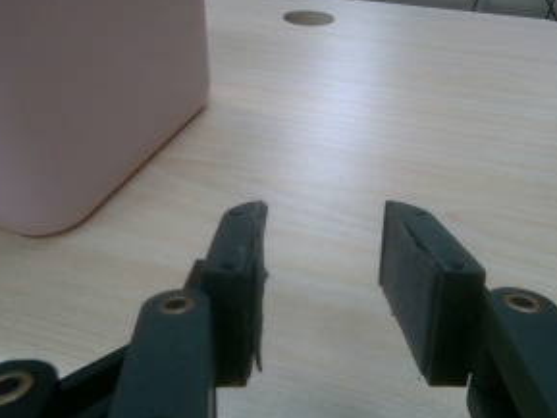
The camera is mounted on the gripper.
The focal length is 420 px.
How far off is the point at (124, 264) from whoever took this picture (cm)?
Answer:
Depth: 16.4 cm.
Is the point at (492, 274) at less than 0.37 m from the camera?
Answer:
yep
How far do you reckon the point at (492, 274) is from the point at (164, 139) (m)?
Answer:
Approximately 0.170 m.
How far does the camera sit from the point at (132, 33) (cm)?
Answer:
18.4 cm.
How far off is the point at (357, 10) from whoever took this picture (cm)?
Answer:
Looks like 42.6 cm.
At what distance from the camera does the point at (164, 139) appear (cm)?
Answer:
Depth: 22.6 cm.
